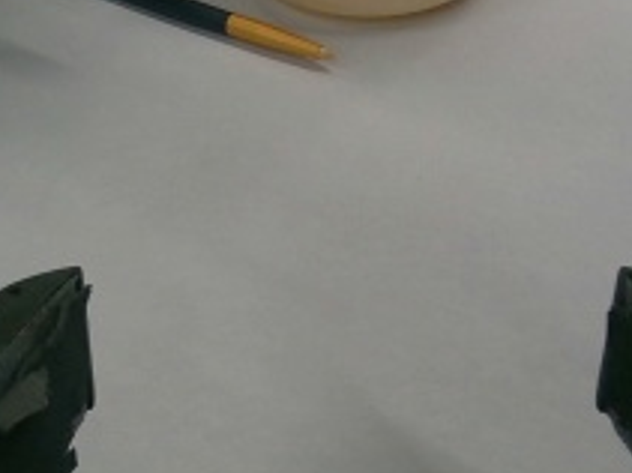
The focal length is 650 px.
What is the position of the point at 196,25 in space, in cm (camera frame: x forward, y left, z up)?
(23.2, 4.3, 7.4)

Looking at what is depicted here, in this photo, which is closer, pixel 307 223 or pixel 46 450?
pixel 46 450

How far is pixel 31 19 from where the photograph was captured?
0.239m

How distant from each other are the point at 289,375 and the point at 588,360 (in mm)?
68

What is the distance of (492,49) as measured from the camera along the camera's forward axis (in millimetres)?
221

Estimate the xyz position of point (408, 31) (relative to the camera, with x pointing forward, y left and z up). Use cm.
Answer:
(22.8, -3.1, 7.0)

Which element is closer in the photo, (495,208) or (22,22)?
(495,208)

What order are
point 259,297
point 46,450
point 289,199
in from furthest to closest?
point 289,199 → point 259,297 → point 46,450

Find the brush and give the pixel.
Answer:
(166, 7)

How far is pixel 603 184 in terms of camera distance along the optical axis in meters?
0.182

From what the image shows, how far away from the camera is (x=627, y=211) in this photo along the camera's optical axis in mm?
177

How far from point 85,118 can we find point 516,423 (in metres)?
0.153

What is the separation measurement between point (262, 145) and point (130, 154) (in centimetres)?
3.9

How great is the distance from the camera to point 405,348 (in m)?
0.152

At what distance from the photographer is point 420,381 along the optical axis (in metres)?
0.147

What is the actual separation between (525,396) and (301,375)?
0.050 m

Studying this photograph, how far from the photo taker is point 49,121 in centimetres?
20.4

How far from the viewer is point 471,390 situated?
5.71 inches
